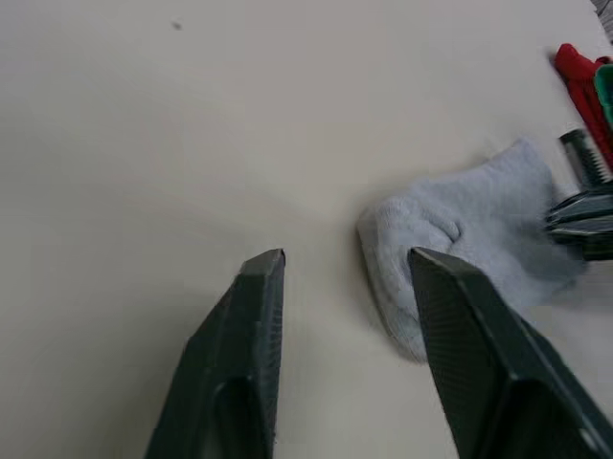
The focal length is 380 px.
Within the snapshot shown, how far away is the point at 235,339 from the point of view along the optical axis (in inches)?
2.45

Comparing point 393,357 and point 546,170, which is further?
point 546,170

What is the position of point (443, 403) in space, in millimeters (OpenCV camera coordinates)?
(30, 38, 81)

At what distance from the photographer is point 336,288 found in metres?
0.131

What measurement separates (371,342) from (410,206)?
2.20 inches

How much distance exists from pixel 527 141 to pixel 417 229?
0.133 meters

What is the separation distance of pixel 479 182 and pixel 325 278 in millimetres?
104

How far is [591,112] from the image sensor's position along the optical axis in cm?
36.5

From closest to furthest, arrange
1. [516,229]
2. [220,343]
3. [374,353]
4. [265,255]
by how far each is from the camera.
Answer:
[220,343], [265,255], [374,353], [516,229]

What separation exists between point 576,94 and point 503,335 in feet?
1.356

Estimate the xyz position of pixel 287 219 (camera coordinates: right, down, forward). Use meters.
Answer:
(-0.006, -0.003, 0.130)

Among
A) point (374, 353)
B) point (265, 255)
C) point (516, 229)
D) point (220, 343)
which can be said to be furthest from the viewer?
point (516, 229)

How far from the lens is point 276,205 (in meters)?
0.129

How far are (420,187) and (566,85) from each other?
319mm

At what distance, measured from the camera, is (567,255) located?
0.200 meters

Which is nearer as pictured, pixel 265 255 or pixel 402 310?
pixel 265 255

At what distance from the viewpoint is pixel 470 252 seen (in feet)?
0.554

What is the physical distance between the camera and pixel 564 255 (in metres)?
0.199

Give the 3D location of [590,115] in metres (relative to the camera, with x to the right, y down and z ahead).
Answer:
(0.276, -0.110, 0.362)

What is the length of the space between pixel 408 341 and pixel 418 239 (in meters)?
0.039

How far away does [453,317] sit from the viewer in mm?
72

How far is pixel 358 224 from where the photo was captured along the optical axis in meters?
0.144

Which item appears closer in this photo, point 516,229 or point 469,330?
point 469,330
